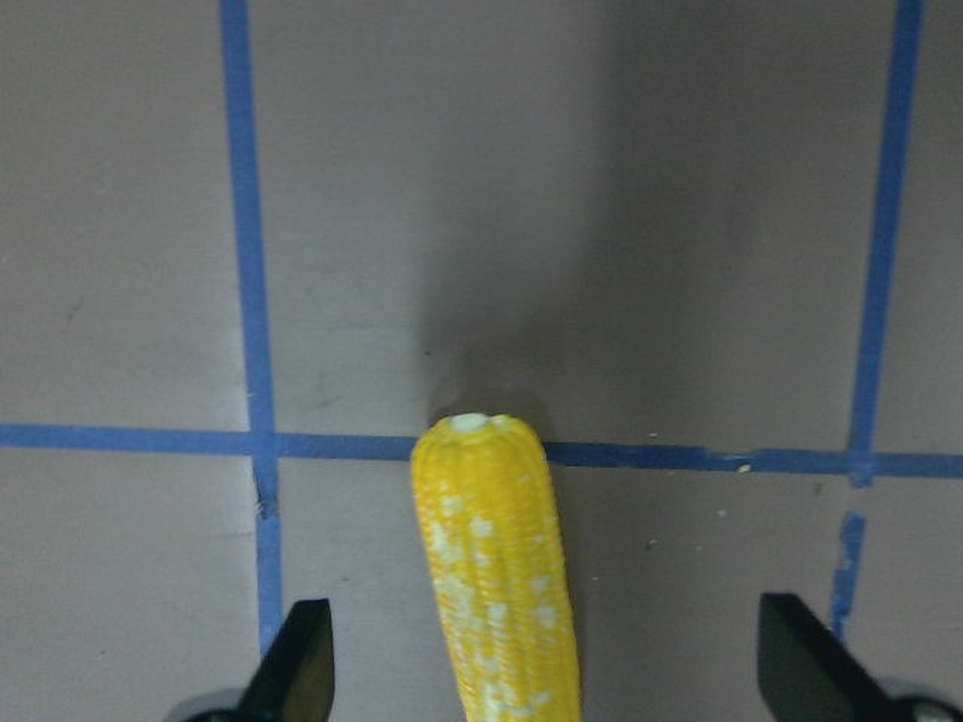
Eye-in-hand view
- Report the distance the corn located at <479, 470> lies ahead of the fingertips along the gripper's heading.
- 6.5 centimetres
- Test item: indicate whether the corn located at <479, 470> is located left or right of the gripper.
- Left
